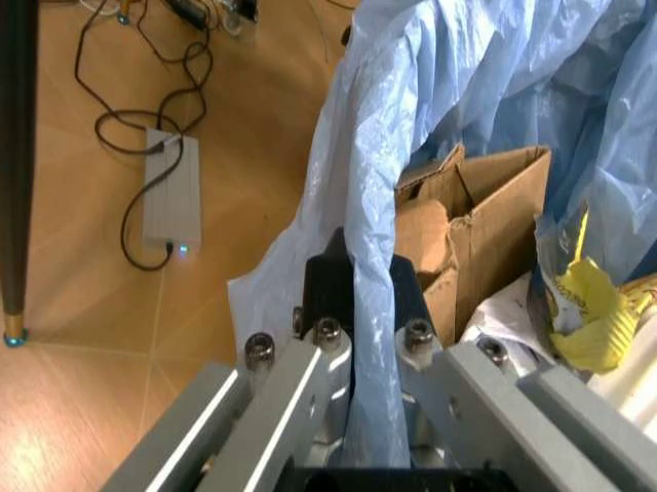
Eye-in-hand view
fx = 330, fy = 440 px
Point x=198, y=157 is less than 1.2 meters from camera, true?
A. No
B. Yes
B.
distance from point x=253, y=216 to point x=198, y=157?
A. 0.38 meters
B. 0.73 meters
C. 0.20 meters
C.
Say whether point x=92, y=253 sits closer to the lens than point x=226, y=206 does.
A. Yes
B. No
A.
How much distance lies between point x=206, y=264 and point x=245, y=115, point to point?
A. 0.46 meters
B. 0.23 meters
A.
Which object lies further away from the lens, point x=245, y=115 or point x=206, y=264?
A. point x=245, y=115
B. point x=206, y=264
A.
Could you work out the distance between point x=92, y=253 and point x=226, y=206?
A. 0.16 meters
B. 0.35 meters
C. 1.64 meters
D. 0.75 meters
B.
